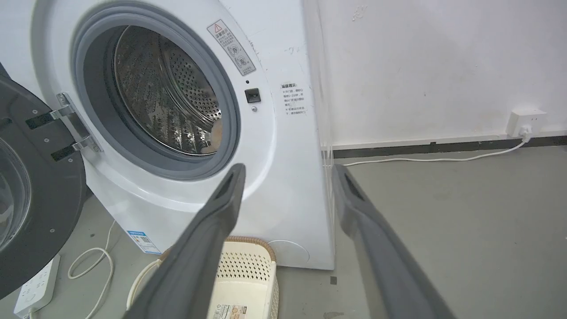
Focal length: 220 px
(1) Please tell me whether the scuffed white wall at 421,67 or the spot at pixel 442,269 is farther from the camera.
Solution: the scuffed white wall at 421,67
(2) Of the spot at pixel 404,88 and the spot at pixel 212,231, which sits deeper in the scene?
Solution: the spot at pixel 404,88
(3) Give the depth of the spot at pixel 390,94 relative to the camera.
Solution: 30.9 inches
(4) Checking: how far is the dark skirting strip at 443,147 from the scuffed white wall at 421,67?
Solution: 13.3 inches
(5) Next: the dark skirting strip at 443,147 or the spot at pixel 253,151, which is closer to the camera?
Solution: the spot at pixel 253,151
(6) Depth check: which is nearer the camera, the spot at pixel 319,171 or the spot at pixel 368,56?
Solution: the spot at pixel 319,171
